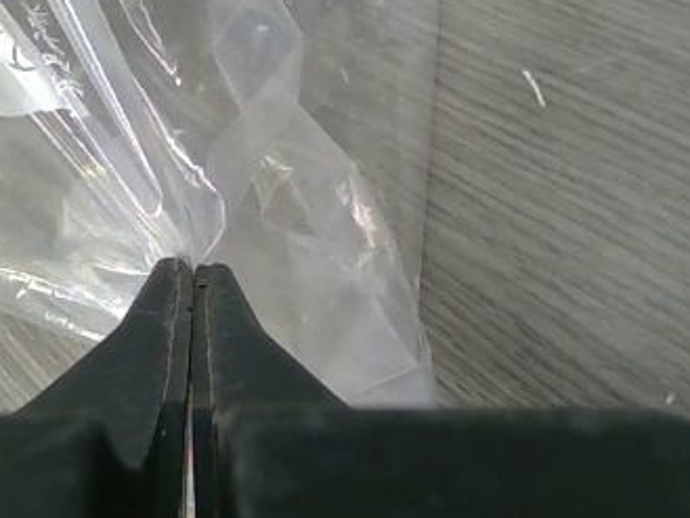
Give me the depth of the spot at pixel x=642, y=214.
about 181 mm
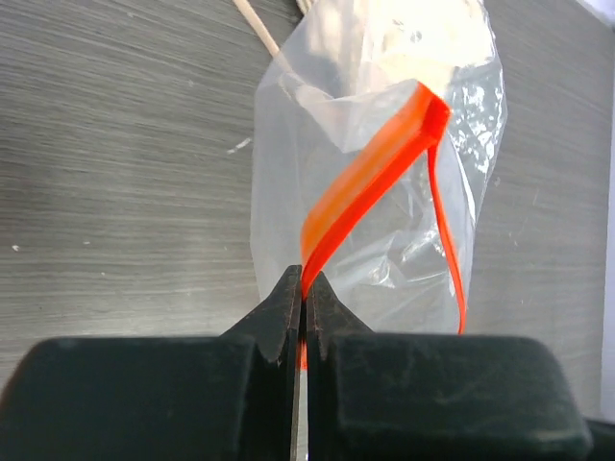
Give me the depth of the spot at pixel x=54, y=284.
about 231 mm
